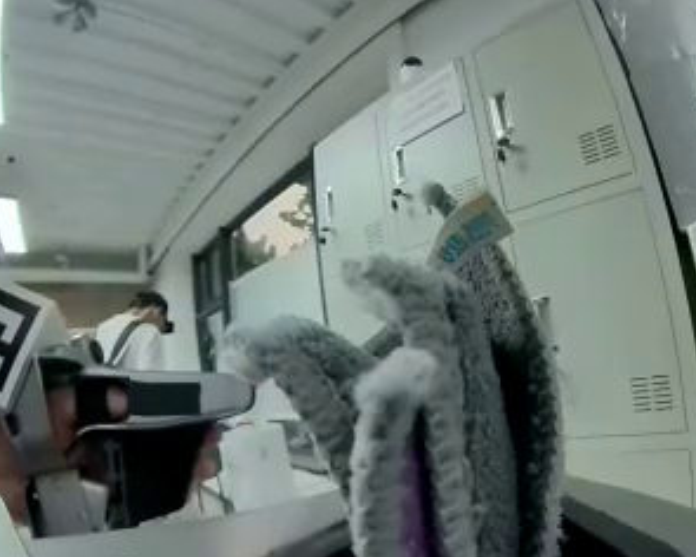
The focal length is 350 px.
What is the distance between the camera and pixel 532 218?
593mm

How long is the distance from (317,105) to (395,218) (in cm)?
151.3

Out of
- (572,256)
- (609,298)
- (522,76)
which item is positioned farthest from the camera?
(522,76)

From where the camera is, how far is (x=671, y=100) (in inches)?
17.27

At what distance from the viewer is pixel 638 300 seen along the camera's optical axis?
433 mm

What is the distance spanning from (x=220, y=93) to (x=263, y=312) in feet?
5.161

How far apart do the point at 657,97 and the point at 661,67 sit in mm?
71

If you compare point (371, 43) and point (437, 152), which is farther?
point (371, 43)

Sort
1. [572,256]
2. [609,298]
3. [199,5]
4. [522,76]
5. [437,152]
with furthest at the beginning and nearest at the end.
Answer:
[199,5] > [437,152] > [522,76] > [572,256] > [609,298]

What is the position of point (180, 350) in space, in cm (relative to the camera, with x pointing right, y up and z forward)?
(-186.8, -75.7, 400.0)

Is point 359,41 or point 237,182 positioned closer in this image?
point 359,41

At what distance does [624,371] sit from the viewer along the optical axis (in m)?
0.442

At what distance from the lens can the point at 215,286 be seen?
12.296 ft

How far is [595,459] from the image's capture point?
1.522ft

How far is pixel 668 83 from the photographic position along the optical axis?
1.445 feet

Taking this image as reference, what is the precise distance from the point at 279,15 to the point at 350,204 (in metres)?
1.454

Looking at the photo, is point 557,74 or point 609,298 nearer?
point 609,298

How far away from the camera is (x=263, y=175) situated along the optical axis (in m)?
2.823

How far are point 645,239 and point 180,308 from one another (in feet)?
14.429

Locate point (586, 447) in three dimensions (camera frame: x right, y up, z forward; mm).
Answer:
(392, -299, 480)

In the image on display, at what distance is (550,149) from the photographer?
0.568 m

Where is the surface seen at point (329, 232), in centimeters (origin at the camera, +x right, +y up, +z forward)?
(-5.8, 13.5, 108.6)

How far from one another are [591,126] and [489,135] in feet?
0.709
